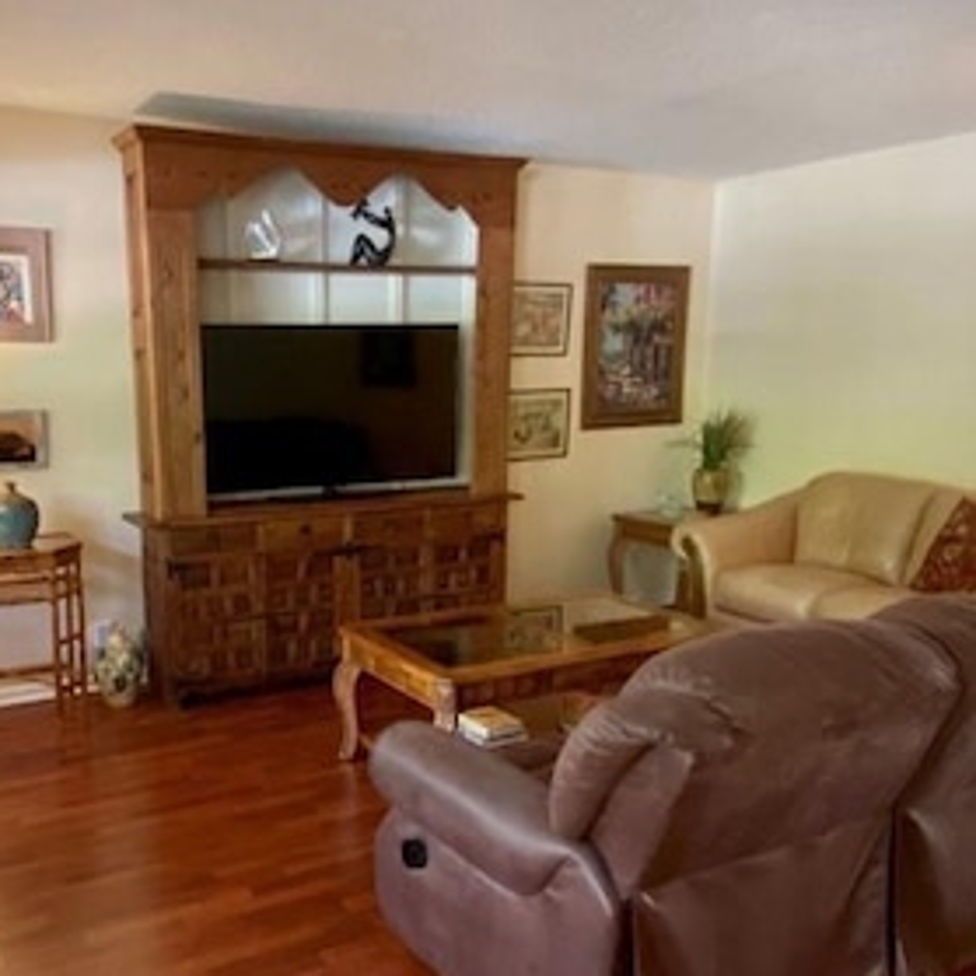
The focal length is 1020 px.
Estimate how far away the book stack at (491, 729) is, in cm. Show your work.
Opposite edges: (454, 730), (527, 730)
Real size: about 21.1 cm
Apparent size = 527 - 454 = 73 px
Depth = focal length * real size / apparent size = 1020 * 21.1 / 73 = 294.8 cm
